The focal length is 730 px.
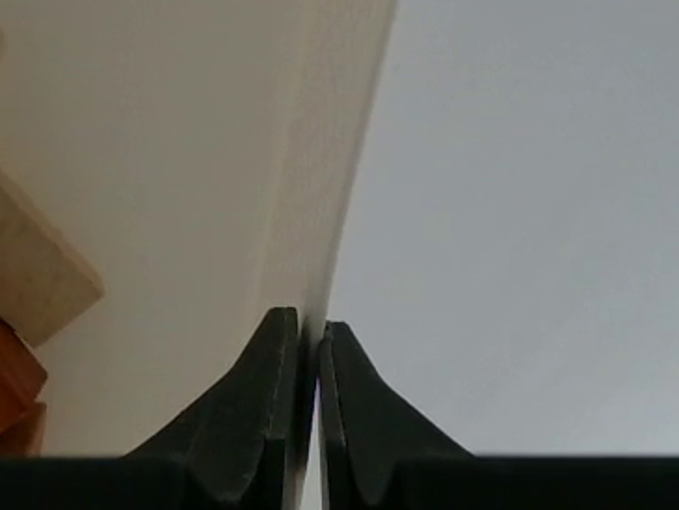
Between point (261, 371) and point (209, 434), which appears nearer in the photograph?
point (209, 434)

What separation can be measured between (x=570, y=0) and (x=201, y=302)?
397 mm

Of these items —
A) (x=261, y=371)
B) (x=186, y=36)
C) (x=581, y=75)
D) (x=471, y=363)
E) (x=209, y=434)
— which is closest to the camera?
(x=209, y=434)

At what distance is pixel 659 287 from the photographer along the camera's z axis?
61.9 centimetres

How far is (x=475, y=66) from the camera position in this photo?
1.765ft

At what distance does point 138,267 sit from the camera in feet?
0.760

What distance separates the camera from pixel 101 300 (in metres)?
0.233

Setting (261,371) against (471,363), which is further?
(471,363)

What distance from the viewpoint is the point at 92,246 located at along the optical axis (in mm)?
228

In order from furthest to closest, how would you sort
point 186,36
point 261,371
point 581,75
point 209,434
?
point 581,75 → point 186,36 → point 261,371 → point 209,434

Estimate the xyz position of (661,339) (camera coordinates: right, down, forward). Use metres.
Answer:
(0.278, 0.073, 0.645)

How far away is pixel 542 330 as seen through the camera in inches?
25.65

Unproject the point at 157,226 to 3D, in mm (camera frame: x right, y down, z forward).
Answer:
(-57, -9, 229)

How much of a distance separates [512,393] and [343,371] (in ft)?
2.020

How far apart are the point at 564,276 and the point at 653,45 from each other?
198 mm

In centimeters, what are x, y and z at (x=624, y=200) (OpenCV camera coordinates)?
(22.4, -4.4, 58.1)

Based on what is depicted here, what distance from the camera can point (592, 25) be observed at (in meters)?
0.520

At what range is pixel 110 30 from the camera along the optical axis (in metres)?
0.210

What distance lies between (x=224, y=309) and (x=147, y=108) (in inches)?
2.68

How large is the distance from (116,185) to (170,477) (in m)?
0.201

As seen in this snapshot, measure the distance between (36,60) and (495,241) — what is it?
45.7 cm

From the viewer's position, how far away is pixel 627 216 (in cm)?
58.8

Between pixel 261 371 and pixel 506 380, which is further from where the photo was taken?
pixel 506 380
